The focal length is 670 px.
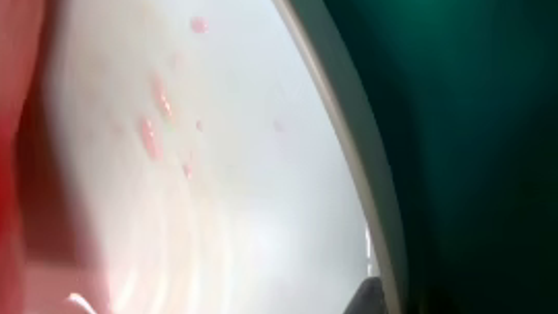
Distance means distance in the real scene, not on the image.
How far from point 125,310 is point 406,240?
0.062 metres

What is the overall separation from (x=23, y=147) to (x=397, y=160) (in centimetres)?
7.5

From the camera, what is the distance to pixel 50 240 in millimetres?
142

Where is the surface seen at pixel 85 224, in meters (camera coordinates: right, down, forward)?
(-0.035, 0.012, 0.135)

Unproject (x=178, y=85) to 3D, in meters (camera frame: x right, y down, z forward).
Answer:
(-0.016, -0.012, 0.112)

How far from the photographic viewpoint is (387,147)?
0.319 ft

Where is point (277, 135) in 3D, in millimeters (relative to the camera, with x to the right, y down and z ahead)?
(0, -3, 104)

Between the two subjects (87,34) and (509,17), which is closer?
(509,17)

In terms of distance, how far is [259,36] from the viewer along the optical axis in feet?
0.329

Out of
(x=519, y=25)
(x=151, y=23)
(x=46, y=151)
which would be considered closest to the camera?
(x=519, y=25)

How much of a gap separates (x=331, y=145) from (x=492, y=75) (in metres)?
0.026

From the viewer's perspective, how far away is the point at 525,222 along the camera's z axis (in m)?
0.090

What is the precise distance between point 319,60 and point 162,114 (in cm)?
3.2

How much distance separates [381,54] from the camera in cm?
9.4

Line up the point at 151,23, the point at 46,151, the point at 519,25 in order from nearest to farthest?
the point at 519,25
the point at 151,23
the point at 46,151

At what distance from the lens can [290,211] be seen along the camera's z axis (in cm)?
10.8

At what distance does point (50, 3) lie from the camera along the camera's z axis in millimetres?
121

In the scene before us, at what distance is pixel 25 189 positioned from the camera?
14.0 cm

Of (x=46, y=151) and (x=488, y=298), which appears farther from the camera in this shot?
(x=46, y=151)

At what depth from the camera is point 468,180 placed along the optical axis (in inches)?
3.65

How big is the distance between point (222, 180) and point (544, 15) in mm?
58

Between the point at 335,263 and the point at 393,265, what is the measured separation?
0.036 ft

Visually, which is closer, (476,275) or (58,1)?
(476,275)
